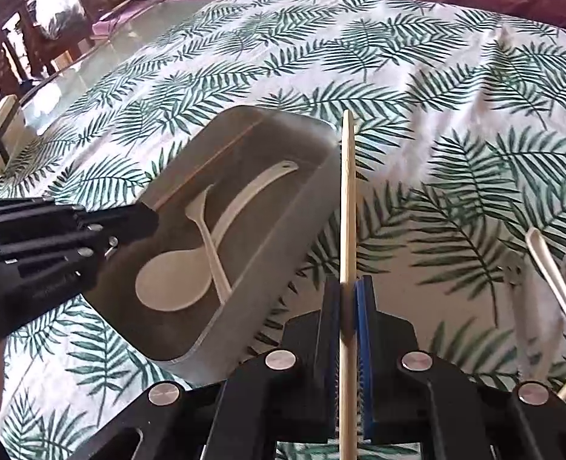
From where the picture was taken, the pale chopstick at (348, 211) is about 0.14 m away.
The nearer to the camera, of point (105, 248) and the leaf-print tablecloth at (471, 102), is point (105, 248).
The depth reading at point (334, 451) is 0.19 m.
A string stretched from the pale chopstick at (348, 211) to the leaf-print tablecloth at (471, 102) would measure 0.27 m.
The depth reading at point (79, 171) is 0.43 m.
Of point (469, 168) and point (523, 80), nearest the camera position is point (469, 168).
